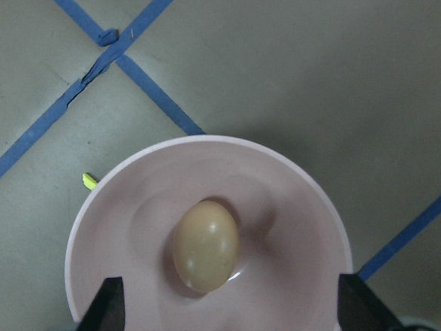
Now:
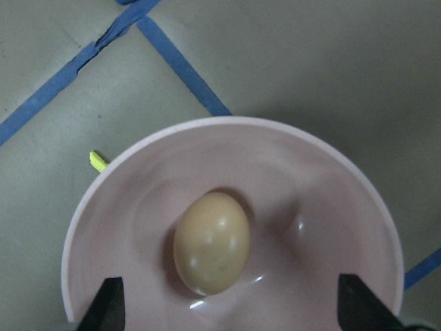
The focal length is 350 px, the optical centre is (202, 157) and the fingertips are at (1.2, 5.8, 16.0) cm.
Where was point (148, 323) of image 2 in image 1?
[147, 321]
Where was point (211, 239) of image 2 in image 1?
[204, 243]
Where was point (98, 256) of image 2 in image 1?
[98, 264]
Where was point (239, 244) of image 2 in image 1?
[228, 246]
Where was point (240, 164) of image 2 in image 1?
[223, 177]
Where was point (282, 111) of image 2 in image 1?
[249, 131]
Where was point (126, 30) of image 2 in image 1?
[107, 67]
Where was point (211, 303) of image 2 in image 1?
[206, 300]
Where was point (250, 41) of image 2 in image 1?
[214, 69]
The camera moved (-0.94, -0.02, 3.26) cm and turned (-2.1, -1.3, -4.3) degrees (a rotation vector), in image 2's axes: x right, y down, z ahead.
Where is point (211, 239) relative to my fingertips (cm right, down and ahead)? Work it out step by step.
In image 1: (204, 243)
Lens distortion: small
With the camera's turn undone = (204, 243) rotated by (2.1, 1.3, 4.3) degrees = (206, 230)
Parallax in y = 230 - 239 = -9 px, too small to triangulate
Estimated depth ≈ 19.0 cm
Right of the camera = (x - centre x) * depth / focal length = (211 - 202) * 19.0 / 350 = 0.5 cm
Down from the camera = (y - centre y) * depth / focal length = (239 - 157) * 19.0 / 350 = 4.5 cm
Offset = (right, down, depth) - fingertips = (0.5, 4.5, 19.0) - (1.2, 5.8, 16.0) = (-0.7, -1.3, 3.0) cm
Between the fingers? no
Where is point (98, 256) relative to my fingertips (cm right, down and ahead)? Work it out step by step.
In image 1: (98, 264)
Lens distortion: small, but there's too little parallax to triangulate reliably
Estimated depth ≈ 18.3 cm
Right of the camera = (x - centre x) * depth / focal length = (98 - 202) * 18.3 / 350 = -5.4 cm
Down from the camera = (y - centre y) * depth / focal length = (256 - 157) * 18.3 / 350 = 5.2 cm
Offset = (right, down, depth) - fingertips = (-5.4, 5.2, 18.3) - (1.2, 5.8, 16.0) = (-6.6, -0.6, 2.3) cm
Between the fingers? no
